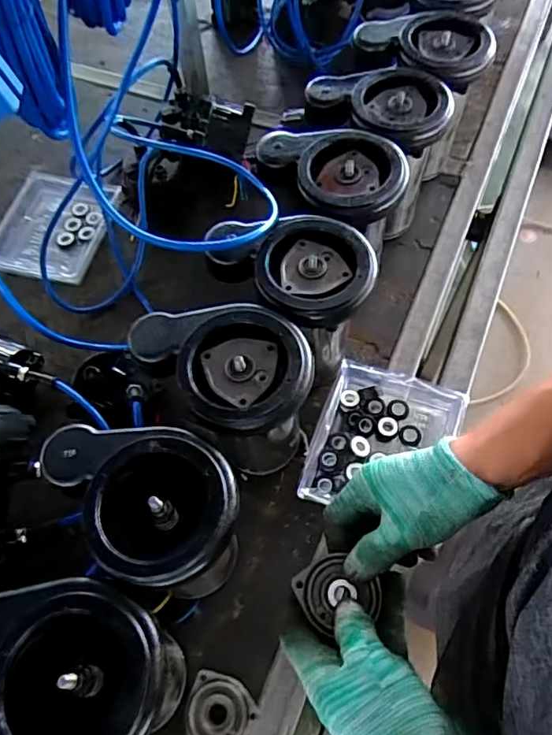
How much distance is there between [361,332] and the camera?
676mm

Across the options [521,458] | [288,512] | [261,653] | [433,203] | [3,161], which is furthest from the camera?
[3,161]

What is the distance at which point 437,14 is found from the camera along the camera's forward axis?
673 mm

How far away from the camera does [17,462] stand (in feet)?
1.614

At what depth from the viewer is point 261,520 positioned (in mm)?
565

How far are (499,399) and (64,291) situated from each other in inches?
46.93

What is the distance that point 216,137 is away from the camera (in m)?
0.737

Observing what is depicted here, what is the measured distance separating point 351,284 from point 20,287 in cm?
48.8

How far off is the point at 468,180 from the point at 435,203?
7.8cm

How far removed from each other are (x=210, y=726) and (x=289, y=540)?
18.2 centimetres

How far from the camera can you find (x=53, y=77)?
0.389 m

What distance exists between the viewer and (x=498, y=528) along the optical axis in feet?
1.500

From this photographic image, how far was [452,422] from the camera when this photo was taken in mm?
610

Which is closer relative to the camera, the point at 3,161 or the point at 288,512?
the point at 288,512

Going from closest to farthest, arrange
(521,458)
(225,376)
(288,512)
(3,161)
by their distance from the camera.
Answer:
(521,458) → (225,376) → (288,512) → (3,161)

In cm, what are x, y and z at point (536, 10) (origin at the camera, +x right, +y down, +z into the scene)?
(48.3, -66.1, 100.3)

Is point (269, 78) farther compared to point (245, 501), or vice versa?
point (269, 78)

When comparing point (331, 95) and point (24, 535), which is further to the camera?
point (331, 95)

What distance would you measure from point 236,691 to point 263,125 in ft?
2.564

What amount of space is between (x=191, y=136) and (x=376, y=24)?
0.281 m

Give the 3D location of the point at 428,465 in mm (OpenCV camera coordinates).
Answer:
(111, 72, 386)

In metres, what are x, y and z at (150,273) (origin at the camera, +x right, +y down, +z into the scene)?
(-0.171, -0.126, 0.713)

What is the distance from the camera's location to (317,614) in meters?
0.399
